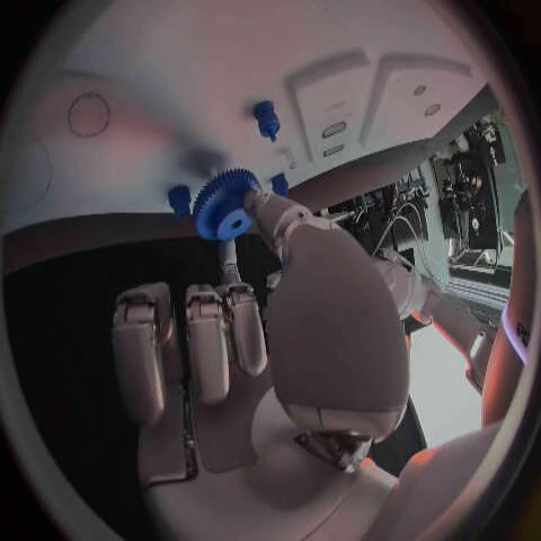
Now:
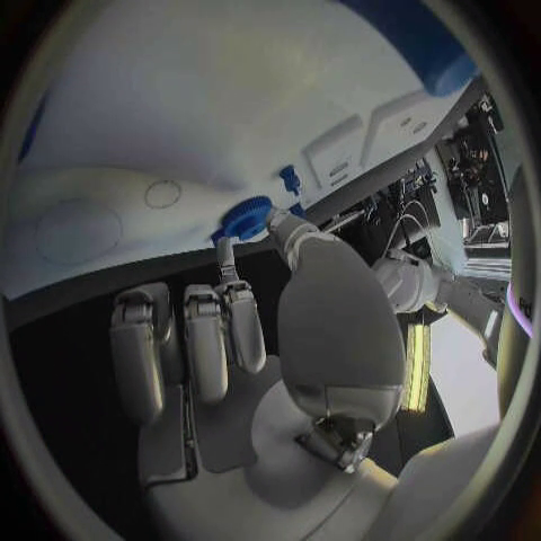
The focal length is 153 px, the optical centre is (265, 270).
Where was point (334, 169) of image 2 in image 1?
[328, 128]
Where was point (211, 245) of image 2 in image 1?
[169, 208]
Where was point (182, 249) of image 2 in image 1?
[133, 209]
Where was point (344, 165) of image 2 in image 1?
[341, 126]
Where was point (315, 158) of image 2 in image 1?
[303, 94]
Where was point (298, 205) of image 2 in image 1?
[281, 176]
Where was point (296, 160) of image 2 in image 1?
[278, 95]
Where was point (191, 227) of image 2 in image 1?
[137, 175]
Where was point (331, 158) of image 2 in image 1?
[326, 106]
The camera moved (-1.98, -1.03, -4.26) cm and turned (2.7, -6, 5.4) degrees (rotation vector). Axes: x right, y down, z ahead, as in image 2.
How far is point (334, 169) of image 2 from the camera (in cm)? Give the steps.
In image 1: (328, 128)
Lens distortion: too large to triangulate
Estimated depth ≈ 15.0 cm
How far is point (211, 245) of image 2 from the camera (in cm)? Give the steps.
In image 1: (169, 208)
Lens distortion: too large to triangulate
Estimated depth ≈ 21.6 cm
